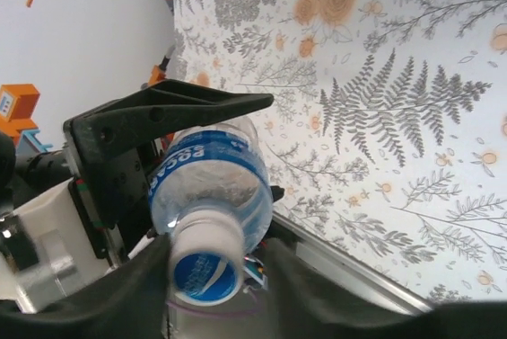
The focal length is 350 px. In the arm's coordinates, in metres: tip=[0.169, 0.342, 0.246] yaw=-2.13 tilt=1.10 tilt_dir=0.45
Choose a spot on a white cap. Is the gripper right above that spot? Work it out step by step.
White cap: at (205, 263)
Spot straight below the gripper: (488, 166)
Offset right in the picture ≈ 0.014 m (as if seen from straight overhead; perspective puts the point's pixel left of the landing spot)
Offset up in the picture ≈ 0.002 m
Picture right, in the arm's axes = (cos(yaw), sin(yaw)) = (cos(-2.13), sin(-2.13)) = (-0.531, -0.848)
Picture up, in the arm's axes = (-sin(yaw), cos(yaw)) = (0.848, -0.531)
Move = offset right * picture right + offset up * picture up = 0.014 * (-0.531, -0.848) + 0.002 * (0.848, -0.531) = (-0.006, -0.013) m
New position = tip + move = (0.169, 0.342) + (-0.006, -0.013) = (0.163, 0.329) m
Distance to move = sqrt((-0.006)^2 + (-0.013)^2) = 0.014 m
Lined up (within 0.02 m)? 0.014 < 0.02, so yes
